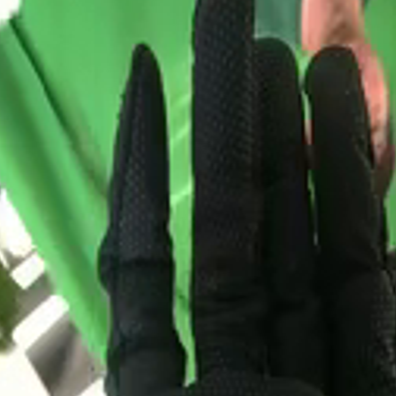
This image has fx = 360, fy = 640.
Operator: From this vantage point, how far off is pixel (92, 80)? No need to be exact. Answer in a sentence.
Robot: I'd estimate 1153 millimeters.
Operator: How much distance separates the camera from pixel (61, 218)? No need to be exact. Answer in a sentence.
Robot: Its depth is about 1237 millimeters.
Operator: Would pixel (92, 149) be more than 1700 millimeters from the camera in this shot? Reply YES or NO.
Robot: NO
